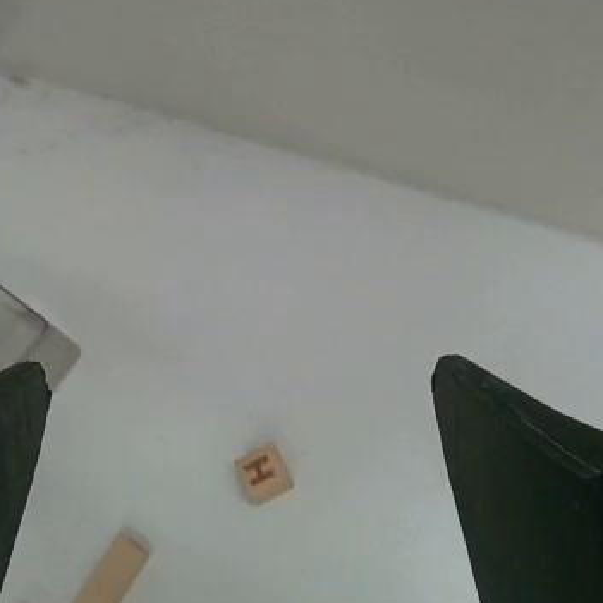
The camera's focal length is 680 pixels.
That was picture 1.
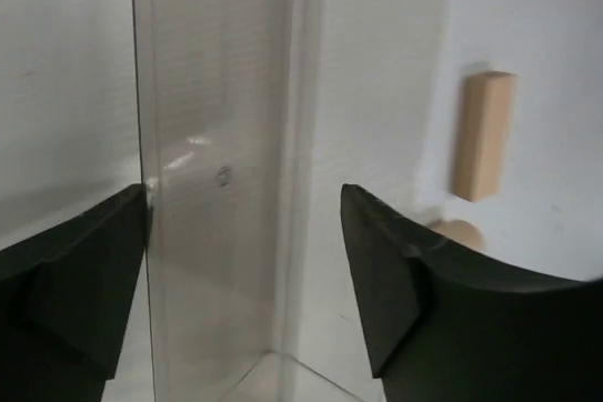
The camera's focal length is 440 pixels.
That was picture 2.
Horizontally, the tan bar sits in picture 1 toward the left.
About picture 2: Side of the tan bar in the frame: right.
